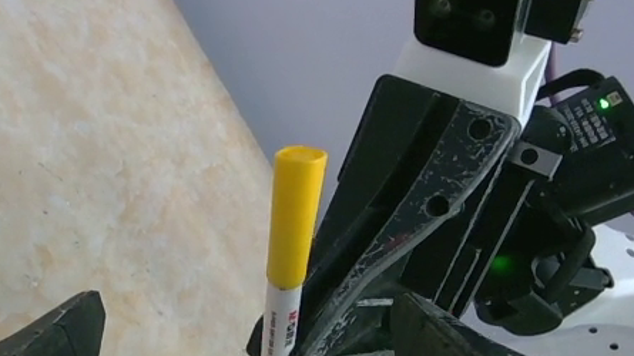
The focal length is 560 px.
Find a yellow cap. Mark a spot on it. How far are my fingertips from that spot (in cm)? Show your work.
Where the fingertips would meet: at (248, 307), depth ≈ 14.9 cm
Yellow cap: at (299, 167), depth ≈ 12.9 cm
Forward = object depth - fingertip depth = 12.9 - 14.9 = -2.0 cm
Right of the fingertips ≈ 1.2 cm
Down from the fingertips ≈ -3.5 cm
Distance = √(forward² + right² + down²) = √((-2.0)² + 1.2² + (-3.5)²) = 4.2 cm
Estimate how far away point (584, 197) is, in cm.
27.0
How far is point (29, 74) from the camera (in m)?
0.476
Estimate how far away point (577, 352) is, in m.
0.465
